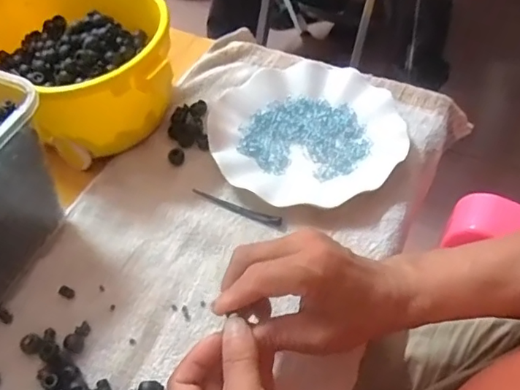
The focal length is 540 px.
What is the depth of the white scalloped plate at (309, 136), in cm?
52.2
